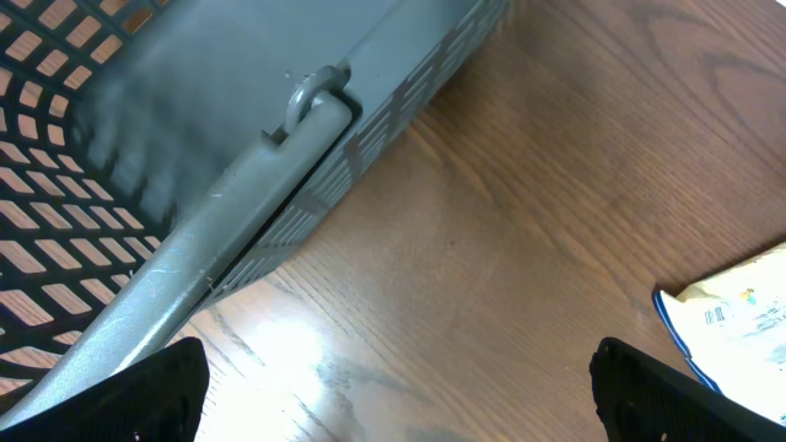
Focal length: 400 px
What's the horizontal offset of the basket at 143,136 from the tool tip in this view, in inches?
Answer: Close to 8.9 in to the left.
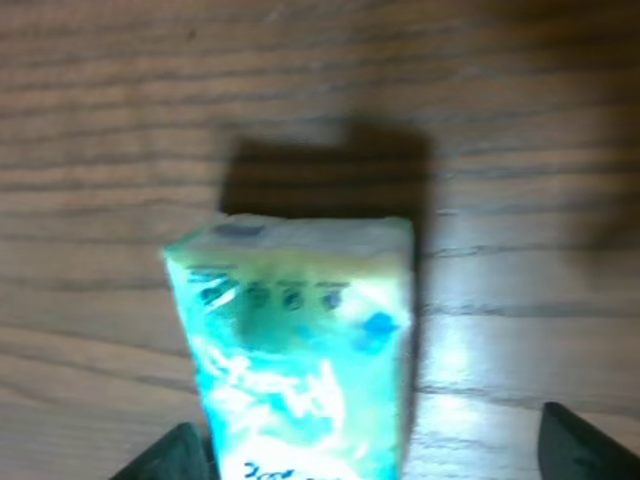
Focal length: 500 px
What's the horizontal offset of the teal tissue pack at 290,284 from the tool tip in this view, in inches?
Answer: Close to 0.5 in to the left.
